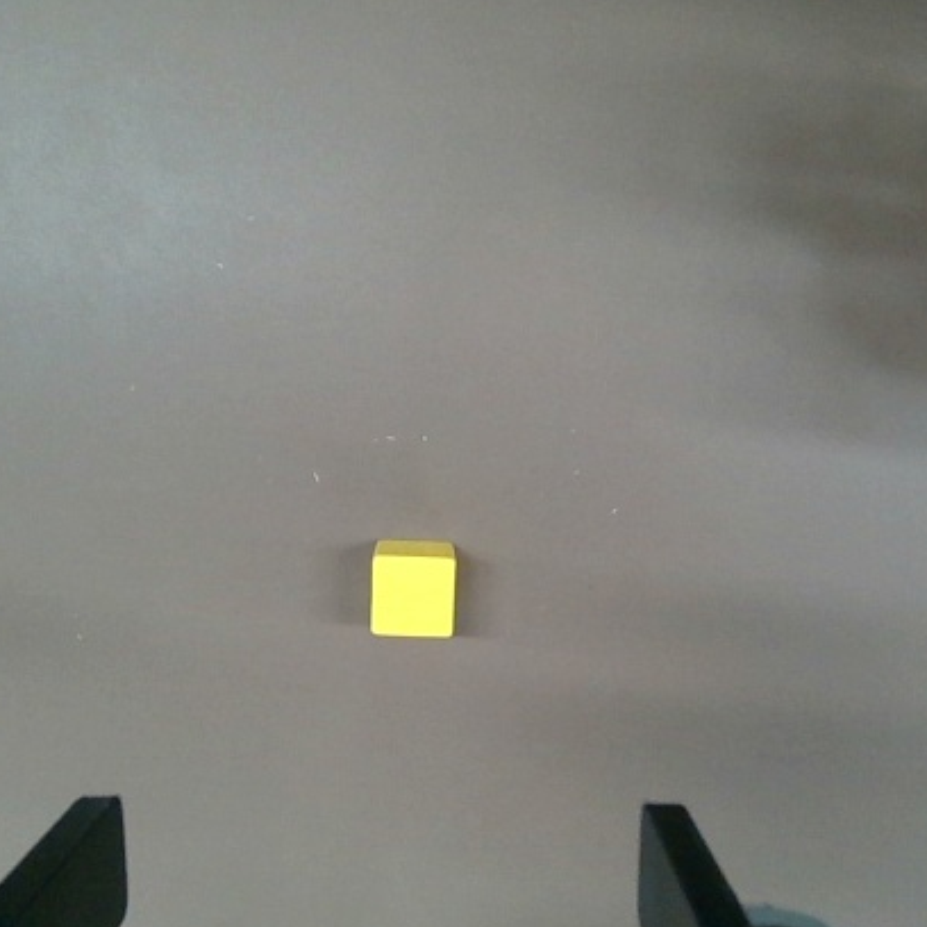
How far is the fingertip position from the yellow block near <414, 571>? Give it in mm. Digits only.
363
